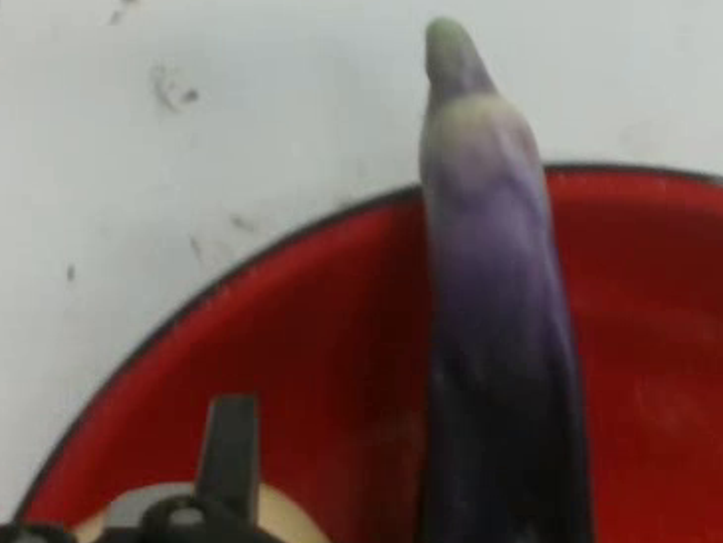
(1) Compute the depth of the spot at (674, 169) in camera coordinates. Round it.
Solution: Roughly 29 cm.
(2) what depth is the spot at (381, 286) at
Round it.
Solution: Close to 28 cm.
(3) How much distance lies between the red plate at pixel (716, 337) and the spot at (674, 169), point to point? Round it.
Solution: approx 4 cm
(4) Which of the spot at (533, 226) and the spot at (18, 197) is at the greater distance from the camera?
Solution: The spot at (18, 197) is the more distant one.
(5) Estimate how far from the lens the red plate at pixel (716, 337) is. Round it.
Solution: It's about 28 cm away.
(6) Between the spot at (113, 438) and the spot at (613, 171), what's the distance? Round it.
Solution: Roughly 13 cm in a straight line.
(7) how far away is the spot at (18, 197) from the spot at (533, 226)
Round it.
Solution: approx 14 cm
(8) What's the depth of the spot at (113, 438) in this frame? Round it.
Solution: Roughly 28 cm from the viewpoint.
